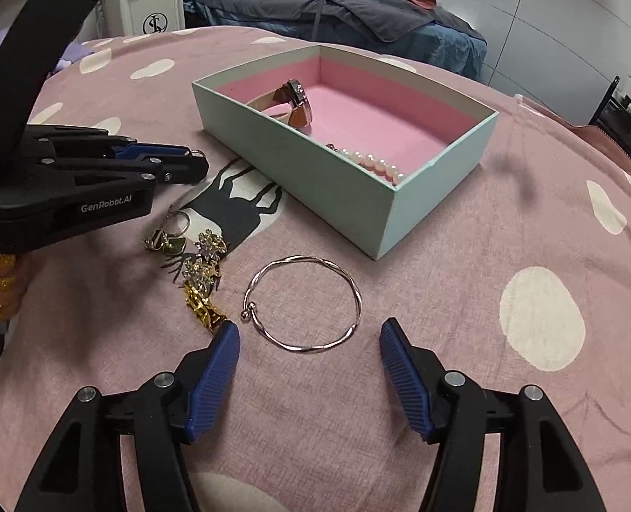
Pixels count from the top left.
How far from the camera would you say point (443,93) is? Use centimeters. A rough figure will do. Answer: I'd say 19 centimeters.
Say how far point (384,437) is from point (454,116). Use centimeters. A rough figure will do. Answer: Close to 23 centimeters.
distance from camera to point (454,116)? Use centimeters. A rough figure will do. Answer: Its depth is about 20 centimeters.
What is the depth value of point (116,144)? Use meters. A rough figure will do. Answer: Looks like 0.14 meters.
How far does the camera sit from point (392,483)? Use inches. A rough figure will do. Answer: About 3 inches.
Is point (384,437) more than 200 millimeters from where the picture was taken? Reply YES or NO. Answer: NO
